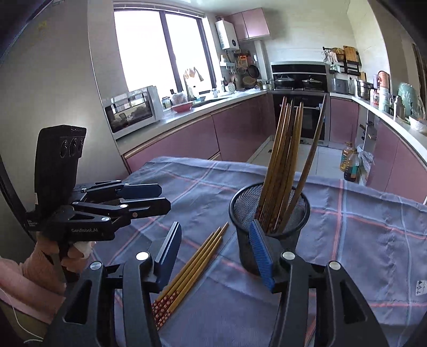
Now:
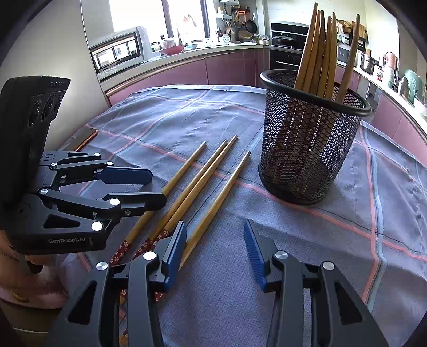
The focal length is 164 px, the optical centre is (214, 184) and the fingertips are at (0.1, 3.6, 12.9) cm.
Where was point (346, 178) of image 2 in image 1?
[309, 251]
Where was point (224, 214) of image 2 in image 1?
[212, 281]
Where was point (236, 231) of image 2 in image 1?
[219, 292]
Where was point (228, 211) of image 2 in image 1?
[215, 280]
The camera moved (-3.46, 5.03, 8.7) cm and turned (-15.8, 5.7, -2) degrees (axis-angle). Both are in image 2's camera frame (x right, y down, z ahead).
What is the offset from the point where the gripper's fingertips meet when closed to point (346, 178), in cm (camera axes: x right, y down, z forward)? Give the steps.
Same point in image 1: (309, 251)
Lens distortion: too large to triangulate
Depth: about 14.4 cm
Right of the camera: about 15.2 cm
Down from the camera: about -0.7 cm
Offset = (right, down, depth) - fingertips = (15.2, -0.7, 14.4) - (0.1, 3.6, 12.9) = (15.1, -4.3, 1.5) cm
Between the fingers? no
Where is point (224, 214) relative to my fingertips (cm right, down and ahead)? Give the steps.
Same point in image 1: (212, 281)
Lens distortion: large, but it mostly cancels out here
Corrected for the turn = (212, 281) rotated by (15.8, -5.7, 2) degrees = (194, 227)
Shift in x = 194 - 224 = -30 px
Pixels from centre = 194 - 214 = -20 px
Depth = (focal length * move right - pixels from centre * move ahead) / shift = (164 * (-3.46) - (-20) * 8.7) / (-30) = (-567.44 - (-174)) / (-30) = -393.44 / (-30) = 13.1 cm
Right of the camera = (x - centre x) * depth / focal length = (224 - 214) * 13.1 / 164 = 0.8 cm
Down from the camera = (y - centre y) * depth / focal length = (214 - 184) * 13.1 / 164 = 2.4 cm
Offset = (right, down, depth) - fingertips = (0.8, 2.4, 13.1) - (0.1, 3.6, 12.9) = (0.7, -1.2, 0.2) cm
Between the fingers? maybe
